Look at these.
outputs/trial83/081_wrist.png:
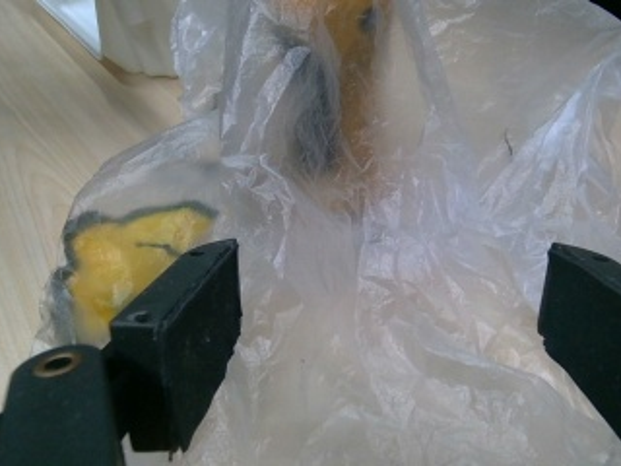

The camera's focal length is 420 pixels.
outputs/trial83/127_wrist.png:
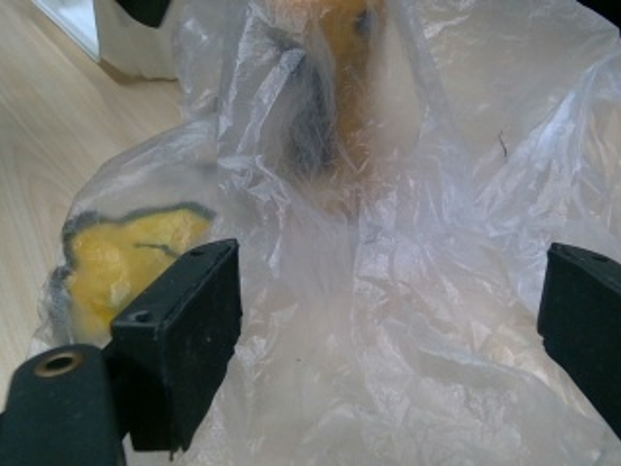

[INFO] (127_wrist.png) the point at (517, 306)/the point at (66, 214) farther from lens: the point at (66, 214)
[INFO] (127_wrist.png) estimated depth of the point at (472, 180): 0.256 meters
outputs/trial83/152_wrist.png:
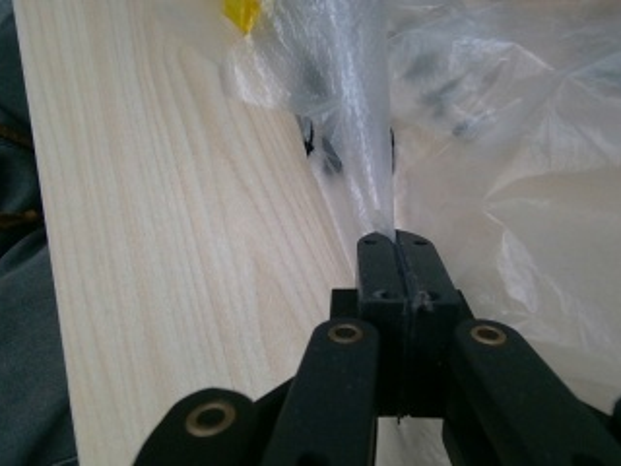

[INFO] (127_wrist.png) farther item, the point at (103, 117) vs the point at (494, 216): the point at (103, 117)
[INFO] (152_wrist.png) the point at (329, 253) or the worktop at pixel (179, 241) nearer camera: the point at (329, 253)
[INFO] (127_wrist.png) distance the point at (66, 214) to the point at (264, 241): 0.138 meters
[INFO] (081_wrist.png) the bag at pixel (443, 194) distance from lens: 0.248 meters
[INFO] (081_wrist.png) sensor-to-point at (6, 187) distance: 0.302 meters
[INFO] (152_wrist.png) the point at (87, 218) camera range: 0.156 meters
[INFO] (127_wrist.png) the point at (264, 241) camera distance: 0.235 meters
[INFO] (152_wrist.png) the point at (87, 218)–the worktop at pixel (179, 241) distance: 0.040 meters
